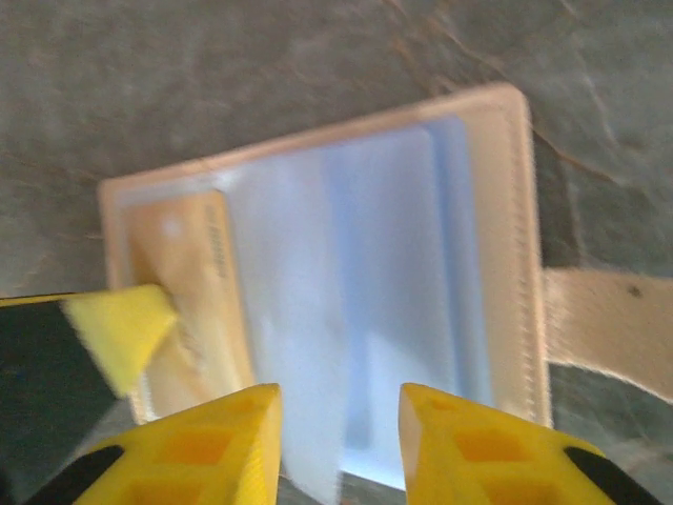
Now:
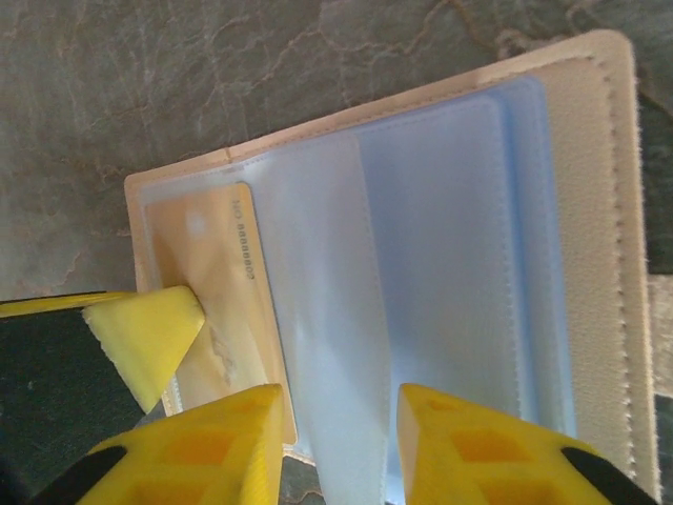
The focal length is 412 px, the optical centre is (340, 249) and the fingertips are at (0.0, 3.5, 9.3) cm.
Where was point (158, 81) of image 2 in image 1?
[137, 95]
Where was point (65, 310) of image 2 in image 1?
[50, 302]
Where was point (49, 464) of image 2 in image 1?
[28, 446]
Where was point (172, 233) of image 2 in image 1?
[147, 234]
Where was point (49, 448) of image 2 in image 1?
[28, 430]
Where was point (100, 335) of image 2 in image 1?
[80, 324]
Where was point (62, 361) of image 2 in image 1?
[46, 350]
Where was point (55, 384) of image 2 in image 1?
[37, 370]
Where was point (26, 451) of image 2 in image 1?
[7, 432]
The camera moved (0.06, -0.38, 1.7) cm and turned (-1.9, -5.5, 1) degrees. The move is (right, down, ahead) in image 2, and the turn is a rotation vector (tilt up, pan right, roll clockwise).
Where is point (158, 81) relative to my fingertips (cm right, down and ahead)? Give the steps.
Same point in image 1: (137, 95)
Lens distortion: small
Without the rotation = (137, 95) rotated by (1.9, 5.5, -1) degrees = (179, 89)
Disparity in x = 179 - 158 = 21 px
Pixels from centre = 179 - 340 = -161 px
Depth = (focal length · move right - pixels from centre · move ahead) / disparity = (412 · 0.06 - (-161) · 1.7) / 21 = (24.72 - (-273.7)) / 21 = 298.42 / 21 = 14.2 cm
Right of the camera = (x - centre x) · depth / focal length = (158 - 340) · 14.2 / 412 = -6.3 cm
Down from the camera = (y - centre y) · depth / focal length = (81 - 249) · 14.2 / 412 = -5.8 cm
From the fingertips = (right, down, depth) - fingertips = (-6.3, -5.8, 14.2) - (0.0, 3.5, 9.3) = (-6.3, -9.3, 4.9) cm
Between the fingers? no
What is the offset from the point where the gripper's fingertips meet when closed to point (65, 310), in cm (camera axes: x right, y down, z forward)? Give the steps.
Same point in image 1: (50, 302)
Lens distortion: small
Without the rotation = (50, 302) rotated by (1.9, 5.5, -1) degrees = (107, 290)
Disparity in x = 107 - 65 = 42 px
Pixels from centre = 107 - 340 = -233 px
Depth = (focal length · move right - pixels from centre · move ahead) / disparity = (412 · 0.06 - (-233) · 1.7) / 42 = (24.72 - (-396.1)) / 42 = 420.82 / 42 = 10.0 cm
Right of the camera = (x - centre x) · depth / focal length = (65 - 340) · 10.0 / 412 = -6.7 cm
Down from the camera = (y - centre y) · depth / focal length = (310 - 249) · 10.0 / 412 = 1.5 cm
From the fingertips = (right, down, depth) - fingertips = (-6.7, 1.5, 10.0) - (0.0, 3.5, 9.3) = (-6.7, -2.0, 0.7) cm
Between the fingers? no
